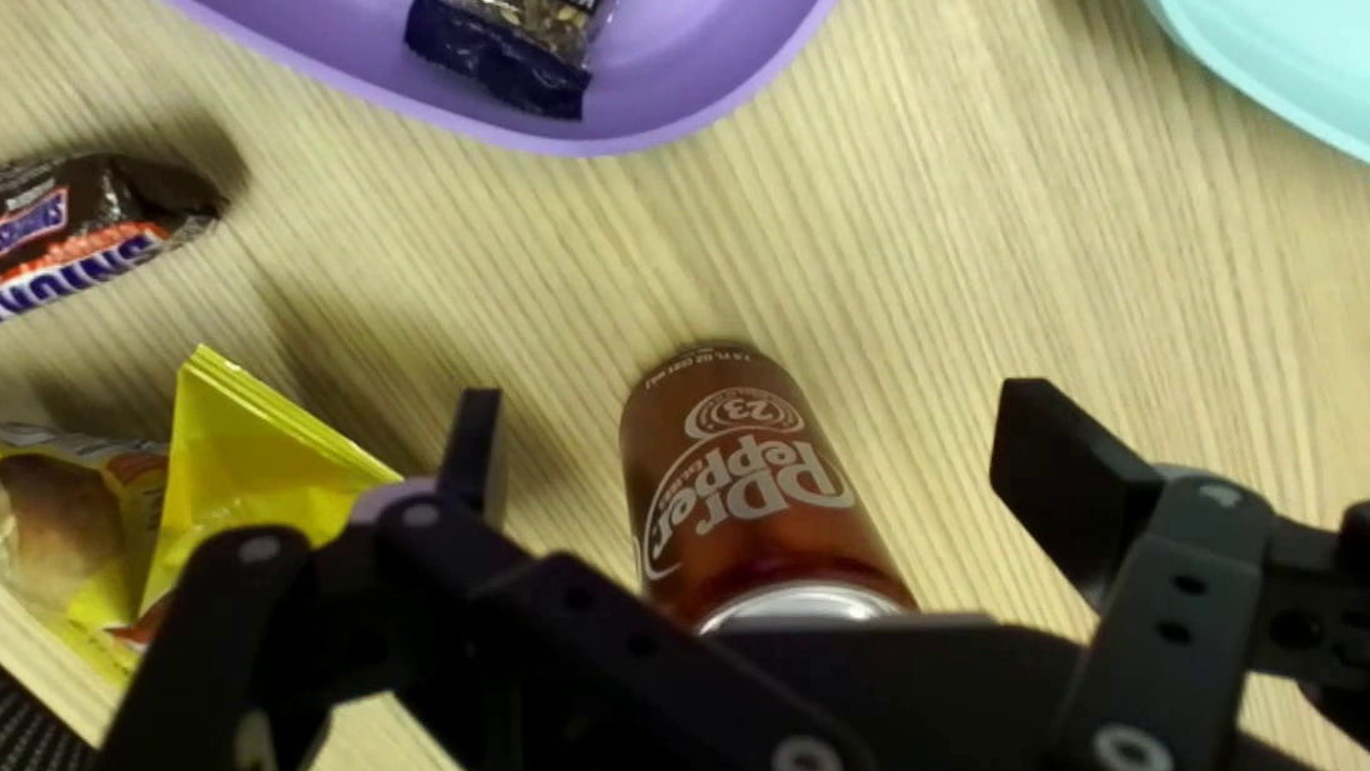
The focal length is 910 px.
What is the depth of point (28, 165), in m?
0.22
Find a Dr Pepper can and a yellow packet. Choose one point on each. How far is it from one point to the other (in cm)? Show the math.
Dr Pepper can: at (756, 541), depth ≈ 18.0 cm
Yellow packet: at (46, 497), depth ≈ 22.0 cm
Offset across the image ≈ 16.3 cm
Depth offset = 22.0 - 18.0 = 4.0 cm
Distance = √(offset across the image² + depth offset²) = √(16.3² + 4.0²) = 16.8 cm
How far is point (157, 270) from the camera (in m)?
0.25
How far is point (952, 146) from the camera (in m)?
0.24
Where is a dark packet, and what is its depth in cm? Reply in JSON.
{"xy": [18, 238], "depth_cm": 22.1}
